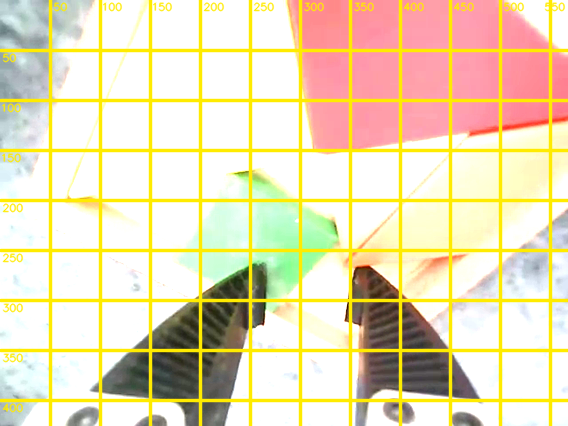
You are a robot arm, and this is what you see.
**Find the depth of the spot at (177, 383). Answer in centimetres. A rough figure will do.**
8 centimeters

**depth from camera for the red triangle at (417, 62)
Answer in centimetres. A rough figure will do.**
9 centimeters

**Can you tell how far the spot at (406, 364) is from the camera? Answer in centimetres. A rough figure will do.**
9 centimeters

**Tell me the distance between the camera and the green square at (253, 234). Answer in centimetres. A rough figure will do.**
12 centimeters

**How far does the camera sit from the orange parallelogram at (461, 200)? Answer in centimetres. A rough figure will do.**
11 centimeters

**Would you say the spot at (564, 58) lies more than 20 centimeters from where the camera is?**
No

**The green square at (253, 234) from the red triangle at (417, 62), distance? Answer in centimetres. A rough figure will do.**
6 centimeters

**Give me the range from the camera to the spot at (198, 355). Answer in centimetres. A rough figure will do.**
9 centimeters

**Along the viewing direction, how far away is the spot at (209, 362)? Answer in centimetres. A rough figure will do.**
9 centimeters

